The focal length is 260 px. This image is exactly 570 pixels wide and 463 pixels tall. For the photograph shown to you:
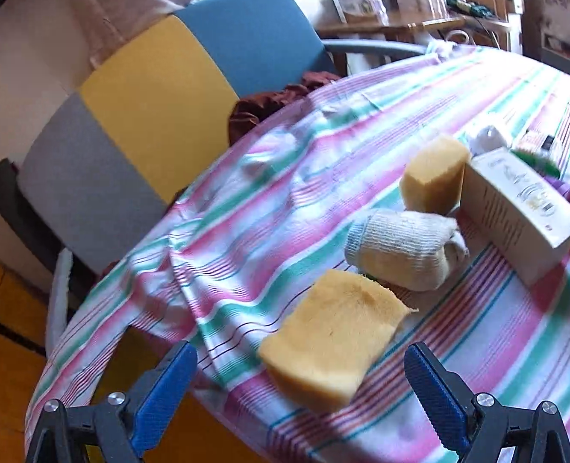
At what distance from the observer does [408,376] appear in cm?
9.3

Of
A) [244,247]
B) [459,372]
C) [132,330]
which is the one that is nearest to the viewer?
[459,372]

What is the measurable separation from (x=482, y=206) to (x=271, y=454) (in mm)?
241

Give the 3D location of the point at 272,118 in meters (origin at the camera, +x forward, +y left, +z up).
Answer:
(0.390, 0.021, 0.180)

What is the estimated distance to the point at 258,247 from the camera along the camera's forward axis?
248 millimetres

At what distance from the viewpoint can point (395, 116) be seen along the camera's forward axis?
309 millimetres

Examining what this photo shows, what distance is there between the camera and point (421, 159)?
170 mm

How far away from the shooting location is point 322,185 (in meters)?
0.265

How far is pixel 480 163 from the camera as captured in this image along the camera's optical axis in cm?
15.4

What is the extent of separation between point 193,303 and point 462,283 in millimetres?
224

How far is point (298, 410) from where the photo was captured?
0.143 m

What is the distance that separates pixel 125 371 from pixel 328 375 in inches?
7.72

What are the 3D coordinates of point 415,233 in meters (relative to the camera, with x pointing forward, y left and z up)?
(0.148, -0.080, 0.000)

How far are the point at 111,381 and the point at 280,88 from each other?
866 millimetres

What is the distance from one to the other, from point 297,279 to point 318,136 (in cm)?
18.2

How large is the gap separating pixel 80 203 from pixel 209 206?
2.187ft

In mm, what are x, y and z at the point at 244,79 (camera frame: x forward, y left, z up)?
(721, 131, 484)

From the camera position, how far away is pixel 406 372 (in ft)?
0.315

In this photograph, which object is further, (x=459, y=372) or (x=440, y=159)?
(x=440, y=159)

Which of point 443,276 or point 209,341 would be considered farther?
point 209,341

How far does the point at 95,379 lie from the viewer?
9.58 inches

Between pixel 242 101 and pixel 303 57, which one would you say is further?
pixel 303 57

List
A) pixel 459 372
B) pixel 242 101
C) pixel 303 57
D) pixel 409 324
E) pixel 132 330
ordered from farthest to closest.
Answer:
pixel 303 57 → pixel 242 101 → pixel 132 330 → pixel 409 324 → pixel 459 372
